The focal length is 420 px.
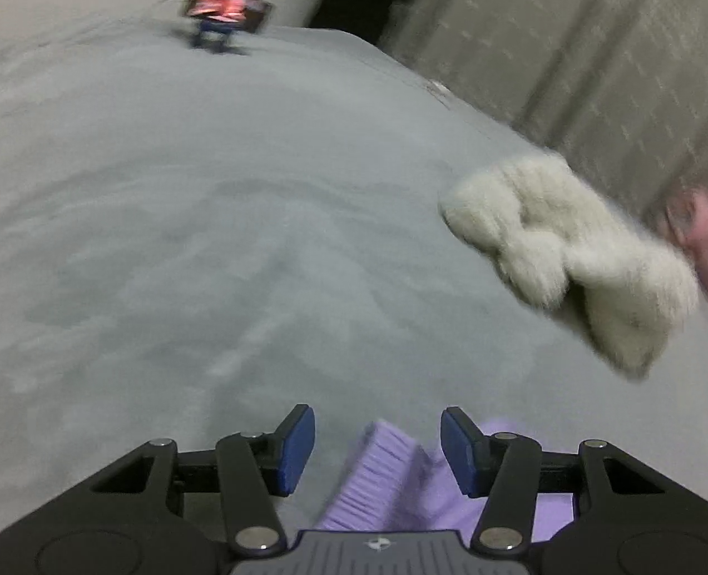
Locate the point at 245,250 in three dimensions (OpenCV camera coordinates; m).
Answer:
(-0.064, -0.022, 0.239)

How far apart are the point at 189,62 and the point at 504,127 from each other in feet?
3.075

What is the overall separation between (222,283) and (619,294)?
0.316 meters

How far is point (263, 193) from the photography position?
0.295 meters

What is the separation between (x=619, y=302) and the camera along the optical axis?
0.313 m

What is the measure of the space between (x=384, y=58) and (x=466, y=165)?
856 millimetres

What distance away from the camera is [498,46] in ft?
6.028

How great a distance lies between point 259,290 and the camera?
219 millimetres

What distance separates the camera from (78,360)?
145 millimetres

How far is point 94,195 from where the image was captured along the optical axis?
22.5 centimetres

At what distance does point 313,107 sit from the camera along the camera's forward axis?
51.6 cm

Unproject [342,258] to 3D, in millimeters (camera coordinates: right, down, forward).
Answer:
(-7, -19, 271)

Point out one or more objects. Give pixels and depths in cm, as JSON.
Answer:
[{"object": "lit phone", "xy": [227, 6], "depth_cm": 61.7}, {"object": "grey bed", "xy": [179, 244], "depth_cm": 22.2}, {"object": "white plush toy", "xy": [568, 262], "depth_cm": 32.5}, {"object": "pale dotted curtain", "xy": [624, 43], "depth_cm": 150.4}, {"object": "purple garment", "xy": [375, 475], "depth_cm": 15.3}]

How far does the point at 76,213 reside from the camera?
20.8 centimetres

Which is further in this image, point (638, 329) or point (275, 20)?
point (275, 20)

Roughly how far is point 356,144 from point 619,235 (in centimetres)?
29.7

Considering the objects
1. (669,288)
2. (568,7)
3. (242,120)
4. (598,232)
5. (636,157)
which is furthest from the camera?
(636,157)

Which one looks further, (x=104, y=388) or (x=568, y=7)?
(x=568, y=7)
